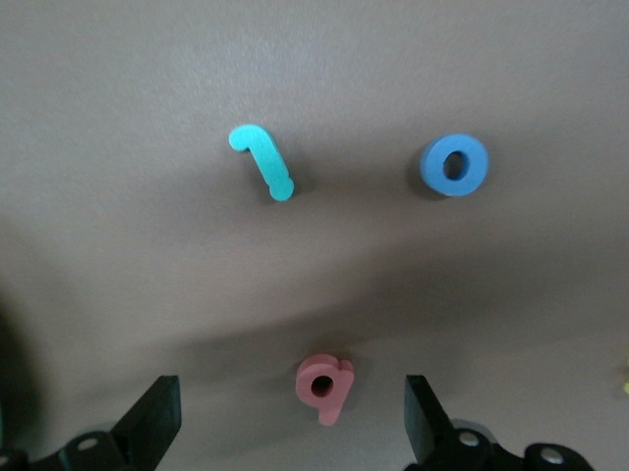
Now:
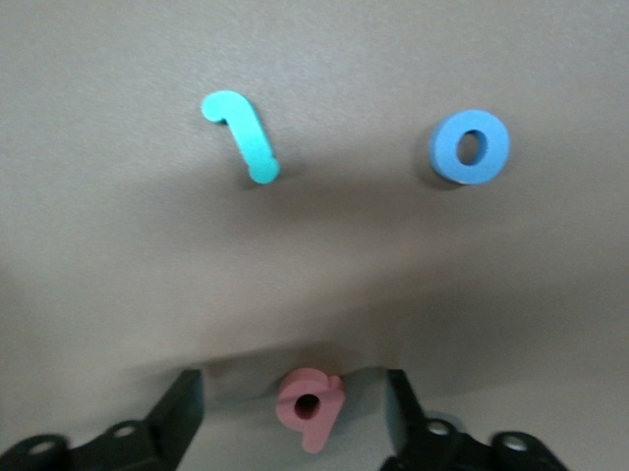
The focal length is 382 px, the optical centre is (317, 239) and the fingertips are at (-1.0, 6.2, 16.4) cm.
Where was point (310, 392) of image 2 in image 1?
[324, 374]
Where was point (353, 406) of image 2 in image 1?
[361, 385]
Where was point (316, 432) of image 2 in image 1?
[331, 407]
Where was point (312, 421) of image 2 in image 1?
[326, 398]
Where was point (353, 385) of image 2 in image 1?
[360, 366]
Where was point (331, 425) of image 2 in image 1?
[343, 401]
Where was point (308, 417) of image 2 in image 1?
[322, 395]
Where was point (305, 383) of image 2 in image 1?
[319, 366]
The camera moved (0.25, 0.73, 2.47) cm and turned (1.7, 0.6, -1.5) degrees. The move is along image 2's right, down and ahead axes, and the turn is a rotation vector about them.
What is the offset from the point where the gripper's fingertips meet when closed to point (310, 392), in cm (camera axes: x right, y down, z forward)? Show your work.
In image 1: (324, 374)
Lens distortion: small
With the camera's turn undone = (324, 374) rotated by (-1.7, -0.6, 1.5) degrees = (316, 387)
Shift in x = 316 - 310 = 6 px, too small to triangulate
Depth by eye ~ 14.8 cm
Right of the camera = (x - centre x) * depth / focal length = (310 - 317) * 14.8 / 382 = -0.3 cm
Down from the camera = (y - centre y) * depth / focal length = (392 - 239) * 14.8 / 382 = 5.9 cm
Offset = (right, down, depth) - fingertips = (-0.3, 5.9, 14.8) - (-1.0, 6.2, 16.4) = (0.7, -0.3, -1.6) cm
If I closed now, would that point be between the fingertips? yes
